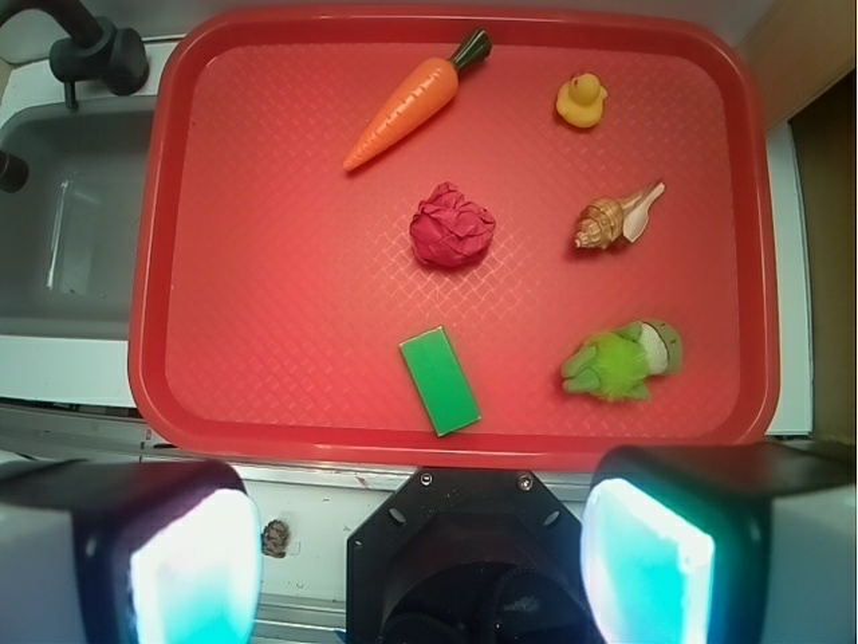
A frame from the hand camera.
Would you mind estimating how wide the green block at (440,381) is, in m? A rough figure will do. 0.03 metres or so.
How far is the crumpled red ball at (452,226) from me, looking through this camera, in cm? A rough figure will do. About 28 centimetres from the camera.
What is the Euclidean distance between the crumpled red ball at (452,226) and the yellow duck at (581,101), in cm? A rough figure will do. Straight line: 13 centimetres.
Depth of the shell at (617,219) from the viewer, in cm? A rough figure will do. It's 28 centimetres away.
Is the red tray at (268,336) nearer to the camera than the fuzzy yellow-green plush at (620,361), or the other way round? the fuzzy yellow-green plush
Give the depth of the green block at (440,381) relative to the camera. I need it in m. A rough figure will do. Estimated at 0.28 metres.
